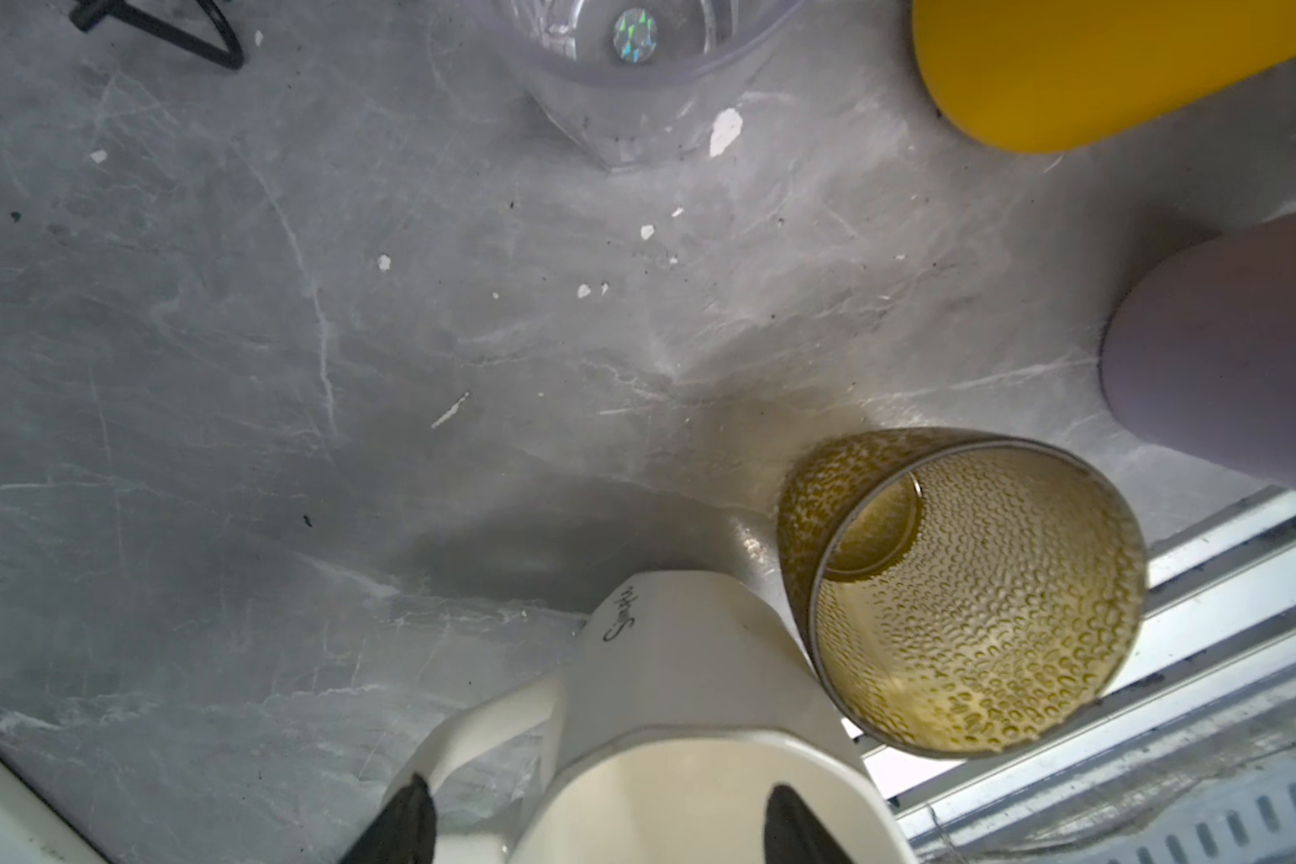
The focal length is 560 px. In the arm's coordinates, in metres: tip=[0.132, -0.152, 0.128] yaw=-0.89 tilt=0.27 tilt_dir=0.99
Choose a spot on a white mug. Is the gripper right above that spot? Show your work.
White mug: pixel (690, 714)
Spot straight below the gripper: (620, 572)
Offset right in the image ≈ 0.017 m
Offset up in the image ≈ 0.012 m (measured in the arm's xy plane; from this camera angle, the point appears below the landing spot)
Image right, in the arm's axes = (cos(yaw), sin(yaw)) = (cos(-0.89), sin(-0.89)) = (0.629, -0.777)
Image up, in the arm's axes = (-sin(yaw), cos(yaw)) = (0.777, 0.629)
Move = offset right · image right + offset up · image up = 0.017 · (0.629, -0.777) + 0.012 · (0.777, 0.629) = (0.020, -0.006) m
Target = tip + move = (0.132, -0.152) + (0.020, -0.006) = (0.152, -0.158) m
Length of the move = √(0.020² + (-0.006)²) = 0.021 m
Lined up (within 0.02 m)? 0.021 ≥ 0.02, so no
